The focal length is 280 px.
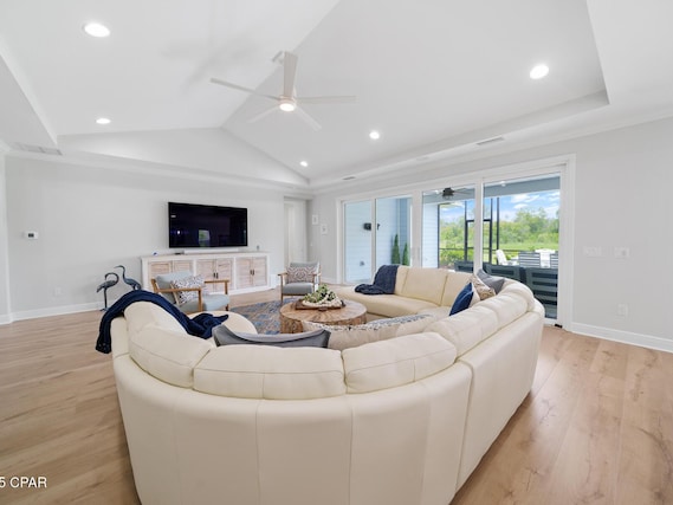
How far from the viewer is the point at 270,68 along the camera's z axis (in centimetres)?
370

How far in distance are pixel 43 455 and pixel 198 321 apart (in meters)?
1.20

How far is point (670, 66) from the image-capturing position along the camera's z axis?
2277 mm

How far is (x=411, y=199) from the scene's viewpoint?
5715 mm

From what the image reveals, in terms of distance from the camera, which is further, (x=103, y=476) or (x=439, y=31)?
(x=439, y=31)

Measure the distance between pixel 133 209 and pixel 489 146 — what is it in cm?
627

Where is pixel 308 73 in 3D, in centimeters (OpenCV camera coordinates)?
(-37, -235, 372)

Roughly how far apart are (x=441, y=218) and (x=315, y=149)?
9.32ft

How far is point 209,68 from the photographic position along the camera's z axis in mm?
3421

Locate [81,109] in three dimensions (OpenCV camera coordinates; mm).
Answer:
(-3212, -1800, 3599)

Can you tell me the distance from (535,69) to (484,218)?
2.19m

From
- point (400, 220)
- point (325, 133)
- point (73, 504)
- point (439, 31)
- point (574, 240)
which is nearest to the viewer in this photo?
point (73, 504)

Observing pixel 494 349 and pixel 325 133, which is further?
pixel 325 133

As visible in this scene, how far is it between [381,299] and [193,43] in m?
3.56

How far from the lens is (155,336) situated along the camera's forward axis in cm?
122

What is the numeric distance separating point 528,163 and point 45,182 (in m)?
7.42

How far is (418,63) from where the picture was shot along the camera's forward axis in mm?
3180

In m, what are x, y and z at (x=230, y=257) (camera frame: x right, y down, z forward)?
(-2.29, 0.11, 6.12)

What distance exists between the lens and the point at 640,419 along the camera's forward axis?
191 centimetres

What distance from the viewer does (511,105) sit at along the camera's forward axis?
3452 millimetres

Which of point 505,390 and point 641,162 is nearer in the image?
point 505,390

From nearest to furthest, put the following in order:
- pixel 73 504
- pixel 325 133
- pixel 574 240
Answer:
pixel 73 504
pixel 574 240
pixel 325 133

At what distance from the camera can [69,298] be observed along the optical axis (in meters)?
4.80
